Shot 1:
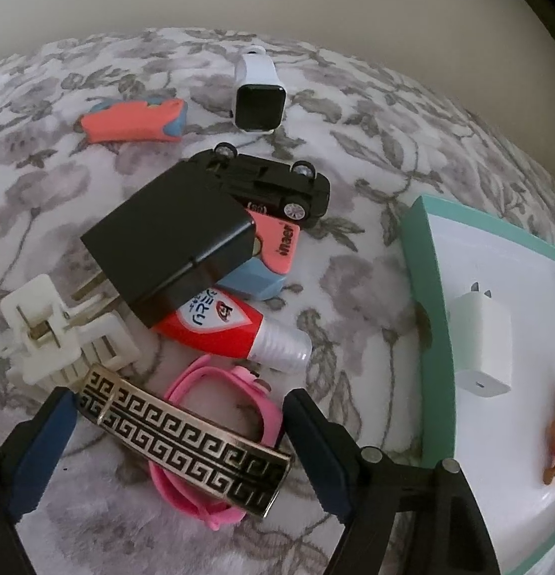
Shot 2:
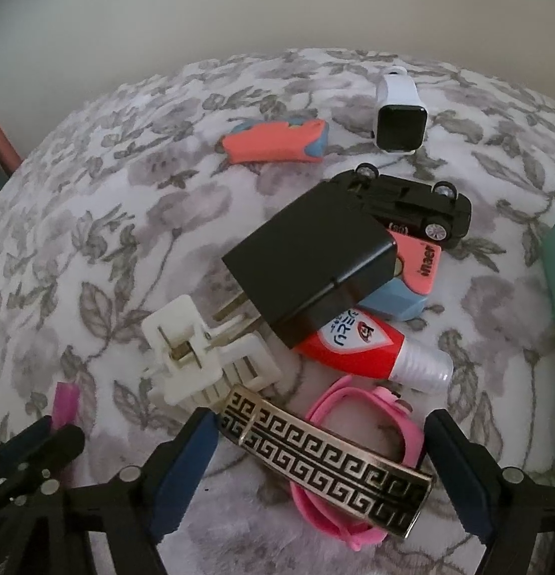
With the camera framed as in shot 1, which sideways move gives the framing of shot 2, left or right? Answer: Left
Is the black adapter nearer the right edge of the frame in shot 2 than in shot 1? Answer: Yes
